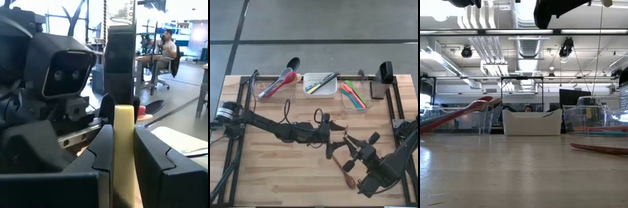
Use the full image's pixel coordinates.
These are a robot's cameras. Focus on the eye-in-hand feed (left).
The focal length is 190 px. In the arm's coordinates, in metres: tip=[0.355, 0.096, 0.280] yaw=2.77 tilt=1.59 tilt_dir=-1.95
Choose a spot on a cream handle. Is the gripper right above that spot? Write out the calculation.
Cream handle: at (123, 125)
Where the gripper would land: (127, 135)
Error right in the image ≈ -0.002 m
Error up in the image ≈ -0.006 m (as if seen from straight overhead; perspective puts the point's pixel above the landing spot)
Image right, in the arm's axes = (cos(yaw), sin(yaw)) = (cos(2.77), sin(2.77)) = (-0.932, 0.363)
Image up, in the arm's axes = (-sin(yaw), cos(yaw)) = (-0.363, -0.932)
Move = error right × image right + error up × image up = -0.002 × (-0.932, 0.363) + (-0.006) × (-0.363, -0.932) = (0.004, 0.005) m
Target = tip + move = (0.355, 0.096) + (0.004, 0.005) = (0.359, 0.101) m
Distance to move = √(0.004² + 0.005²) = 0.006 m
Lined up (within 0.02 m)? 0.006 < 0.02, so yes
